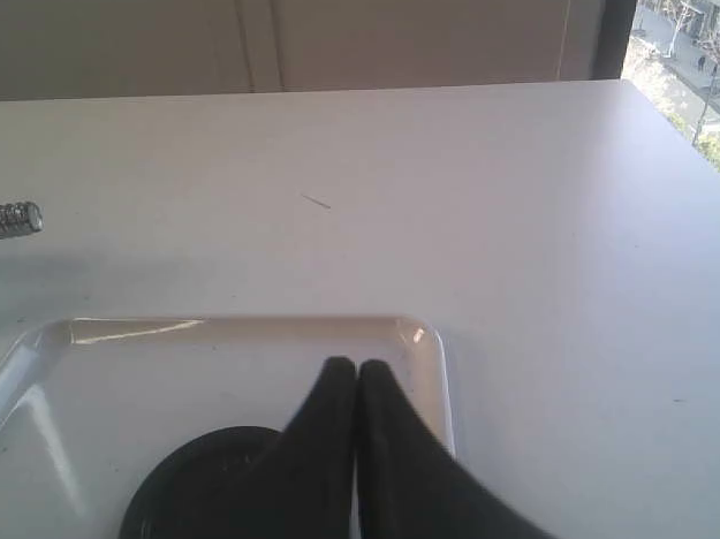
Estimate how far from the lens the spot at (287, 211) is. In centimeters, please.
Around 47.8 centimeters
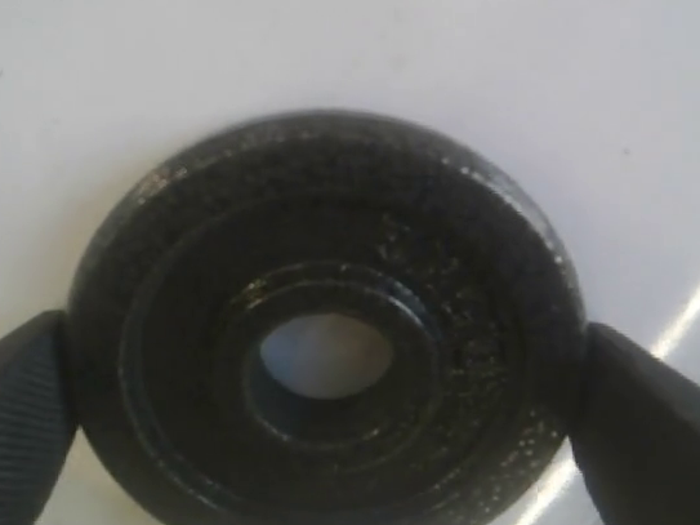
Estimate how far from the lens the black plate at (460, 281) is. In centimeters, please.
Around 10.0 centimeters
